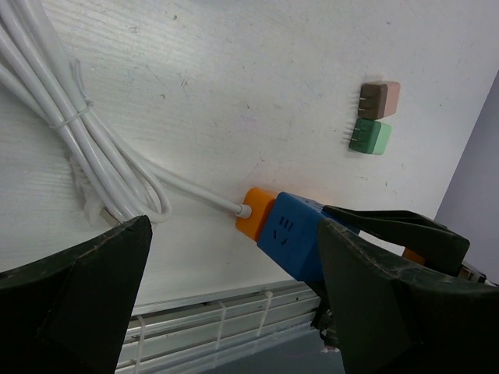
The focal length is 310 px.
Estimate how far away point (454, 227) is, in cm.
68.7
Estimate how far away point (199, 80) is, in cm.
24.4
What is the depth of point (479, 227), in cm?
65.0
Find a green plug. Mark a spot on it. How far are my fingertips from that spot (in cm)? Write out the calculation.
Where the fingertips would meet: pixel (232, 224), depth ≈ 14.9 cm
Green plug: pixel (369, 139), depth ≈ 37.0 cm
Ahead = object depth - fingertip depth = 37.0 - 14.9 = 22.1 cm
Right of the fingertips ≈ 15.8 cm
Down from the fingertips ≈ -7.7 cm
Total distance = sqrt(ahead^2 + right^2 + down^2) = sqrt(22.1^2 + 15.8^2 + (-7.7)^2) = 28.2 cm
